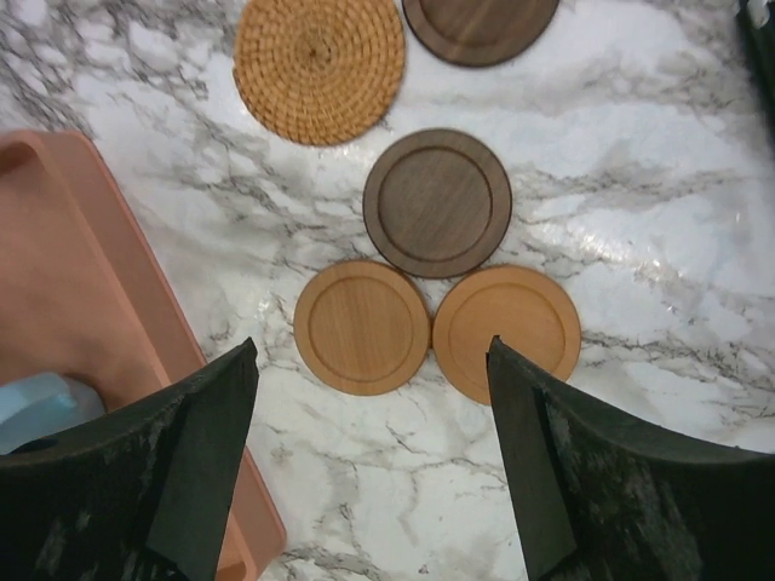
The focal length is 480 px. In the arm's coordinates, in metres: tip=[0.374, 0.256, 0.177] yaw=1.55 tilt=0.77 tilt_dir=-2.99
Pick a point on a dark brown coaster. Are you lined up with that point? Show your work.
Dark brown coaster: at (437, 194)
Going straight down, the gripper lands at: (420, 297)
Error right in the image ≈ 0.011 m
Error up in the image ≈ 0.062 m
Image right, in the arm's axes = (cos(yaw), sin(yaw)) = (cos(1.55), sin(1.55)) = (0.021, 1.000)
Image up, in the arm's axes = (-sin(yaw), cos(yaw)) = (-1.000, 0.021)
Move = error right × image right + error up × image up = 0.011 × (0.021, 1.000) + 0.062 × (-1.000, 0.021) = (-0.062, 0.012) m
Target = tip + move = (0.374, 0.256) + (-0.062, 0.012) = (0.312, 0.268) m
Distance to move = √((-0.062)² + 0.012²) = 0.063 m
Lined up (within 0.02 m)? 0.063 ≥ 0.02, so no
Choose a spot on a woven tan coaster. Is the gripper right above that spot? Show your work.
Woven tan coaster: at (319, 63)
Going straight down, the gripper lands at: (420, 297)
Error right in the image ≈ -0.061 m
Error up in the image ≈ 0.142 m
Image right, in the arm's axes = (cos(yaw), sin(yaw)) = (cos(1.55), sin(1.55)) = (0.021, 1.000)
Image up, in the arm's axes = (-sin(yaw), cos(yaw)) = (-1.000, 0.021)
Move = error right × image right + error up × image up = -0.061 × (0.021, 1.000) + 0.142 × (-1.000, 0.021) = (-0.143, -0.058) m
Target = tip + move = (0.374, 0.256) + (-0.143, -0.058) = (0.231, 0.198) m
Distance to move = √((-0.143)² + (-0.058)²) = 0.154 m
Lined up (within 0.02 m)? 0.154 ≥ 0.02, so no
